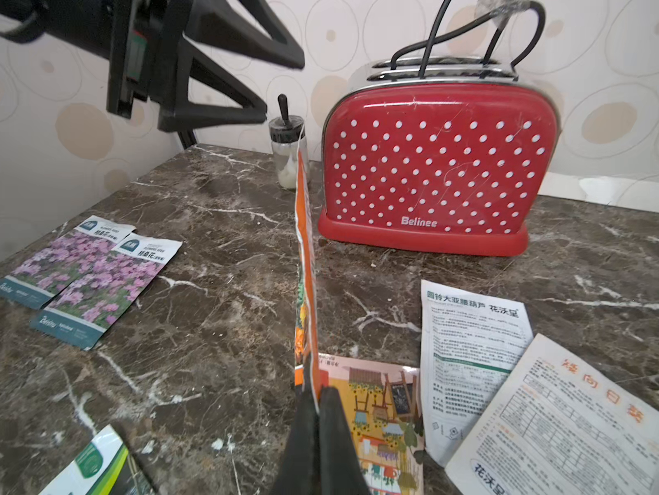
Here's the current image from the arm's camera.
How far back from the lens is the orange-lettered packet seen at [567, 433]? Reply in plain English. Looks like 230 mm.
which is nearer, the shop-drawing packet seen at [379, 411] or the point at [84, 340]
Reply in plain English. It looks like the shop-drawing packet seen at [379, 411] is nearer.
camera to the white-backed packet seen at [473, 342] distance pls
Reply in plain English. 288 mm.
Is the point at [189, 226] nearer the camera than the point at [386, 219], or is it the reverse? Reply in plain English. The point at [386, 219] is in front.
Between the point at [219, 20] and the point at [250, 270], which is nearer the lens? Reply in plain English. Should be the point at [219, 20].
